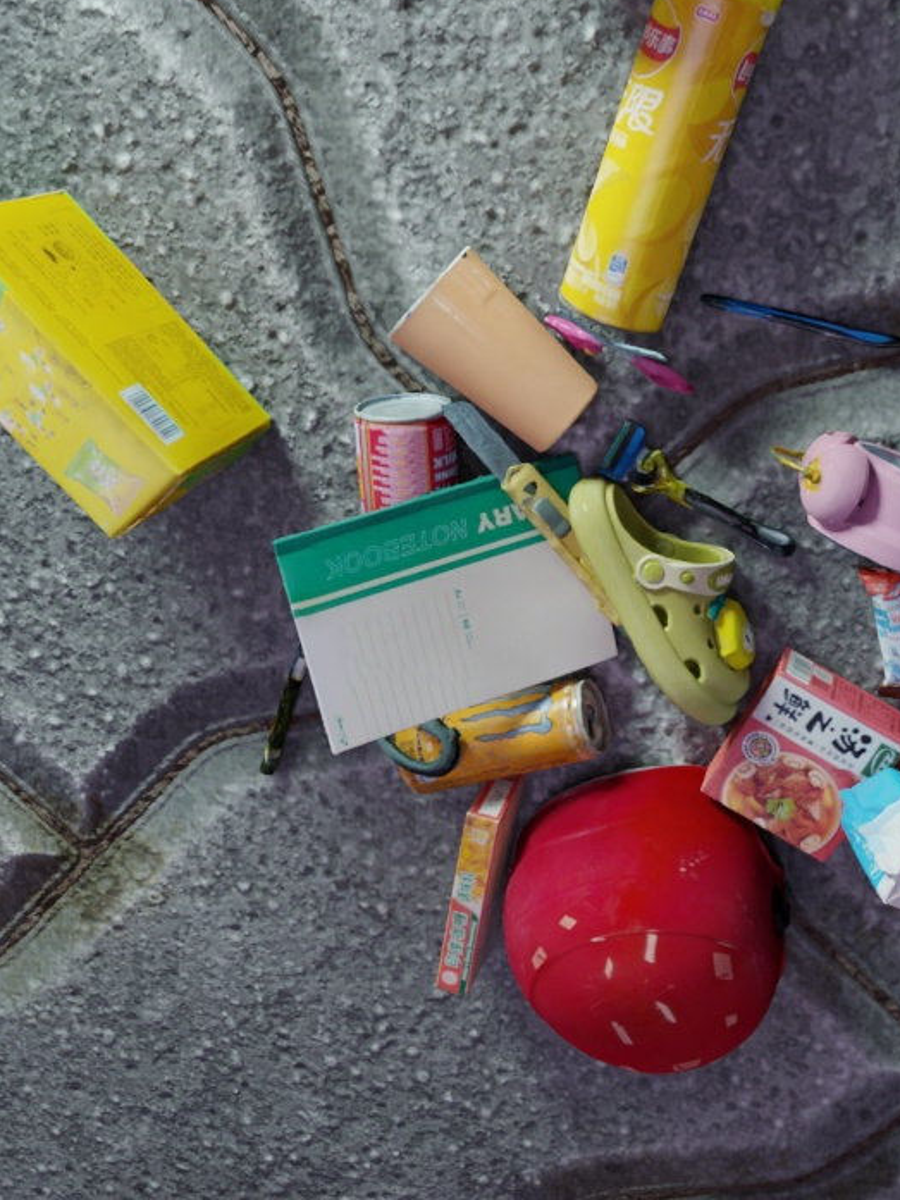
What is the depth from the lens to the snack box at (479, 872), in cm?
116.1
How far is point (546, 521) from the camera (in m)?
1.04
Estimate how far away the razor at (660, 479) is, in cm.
105.2
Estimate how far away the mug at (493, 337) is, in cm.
101.3
